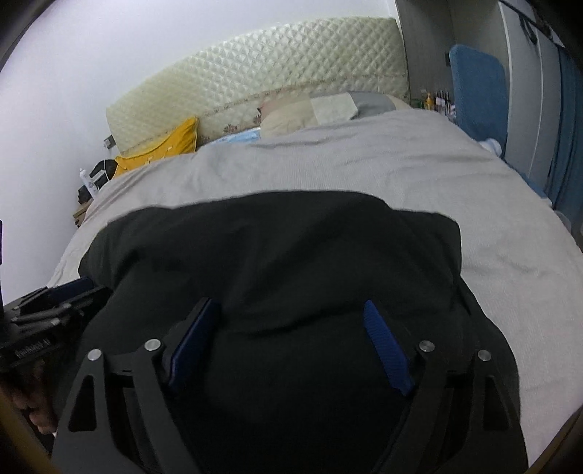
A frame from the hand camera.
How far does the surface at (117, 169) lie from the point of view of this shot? 962mm
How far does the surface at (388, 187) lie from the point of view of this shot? 399mm
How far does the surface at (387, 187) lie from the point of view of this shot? 403mm
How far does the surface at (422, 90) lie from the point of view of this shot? 827mm
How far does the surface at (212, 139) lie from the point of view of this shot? 1039mm
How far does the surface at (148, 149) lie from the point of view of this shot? 986mm
